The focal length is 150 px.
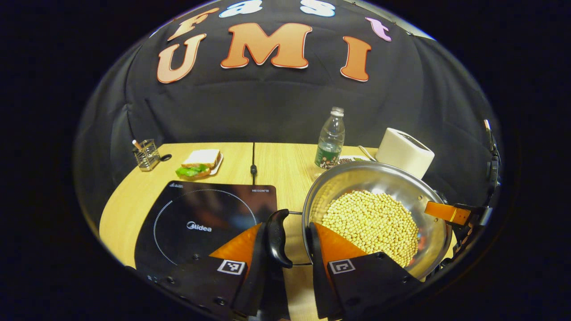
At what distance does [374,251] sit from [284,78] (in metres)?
0.611

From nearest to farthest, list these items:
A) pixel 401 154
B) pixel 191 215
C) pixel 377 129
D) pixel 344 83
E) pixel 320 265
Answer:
pixel 320 265 < pixel 191 215 < pixel 401 154 < pixel 344 83 < pixel 377 129

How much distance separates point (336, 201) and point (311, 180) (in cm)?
16.2

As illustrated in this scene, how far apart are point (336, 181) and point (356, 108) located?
17.94 inches

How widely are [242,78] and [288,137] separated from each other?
1.144ft

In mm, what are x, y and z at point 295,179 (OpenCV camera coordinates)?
(31, 54, 386)

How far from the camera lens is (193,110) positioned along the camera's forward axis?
50.7cm

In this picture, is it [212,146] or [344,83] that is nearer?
[344,83]

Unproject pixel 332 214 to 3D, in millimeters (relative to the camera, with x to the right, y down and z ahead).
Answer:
(74, 94, 199)

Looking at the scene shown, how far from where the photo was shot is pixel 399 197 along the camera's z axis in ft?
0.691

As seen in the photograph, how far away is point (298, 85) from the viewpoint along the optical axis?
47.1 cm

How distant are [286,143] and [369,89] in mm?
450

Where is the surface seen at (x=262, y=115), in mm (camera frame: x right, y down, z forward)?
(-90, -216, 557)

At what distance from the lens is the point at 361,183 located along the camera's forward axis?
238 mm

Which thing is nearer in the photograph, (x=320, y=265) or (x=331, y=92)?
(x=320, y=265)

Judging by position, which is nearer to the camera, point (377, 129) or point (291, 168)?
point (291, 168)

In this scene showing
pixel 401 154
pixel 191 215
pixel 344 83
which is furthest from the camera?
pixel 344 83

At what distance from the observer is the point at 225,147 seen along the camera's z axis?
21.39 inches

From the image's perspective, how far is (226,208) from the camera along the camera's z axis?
230 millimetres

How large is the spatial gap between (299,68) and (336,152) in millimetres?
391

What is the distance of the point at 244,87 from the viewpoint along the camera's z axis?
1.573ft

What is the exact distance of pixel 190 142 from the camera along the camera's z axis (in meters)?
0.601

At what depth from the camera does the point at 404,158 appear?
316mm
